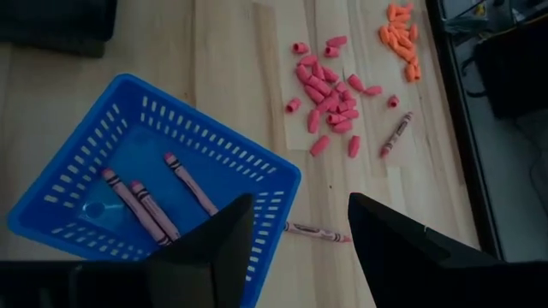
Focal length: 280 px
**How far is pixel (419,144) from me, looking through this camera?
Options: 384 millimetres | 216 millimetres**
384 millimetres

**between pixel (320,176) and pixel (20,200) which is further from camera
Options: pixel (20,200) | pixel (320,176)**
pixel (320,176)

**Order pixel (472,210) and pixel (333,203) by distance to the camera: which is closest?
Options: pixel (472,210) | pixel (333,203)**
pixel (333,203)

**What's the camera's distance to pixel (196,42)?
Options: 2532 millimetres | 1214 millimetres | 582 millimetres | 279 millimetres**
279 millimetres

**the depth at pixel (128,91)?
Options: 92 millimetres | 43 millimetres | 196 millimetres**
196 millimetres

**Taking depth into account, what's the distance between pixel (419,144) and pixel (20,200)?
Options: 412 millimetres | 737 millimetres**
412 millimetres

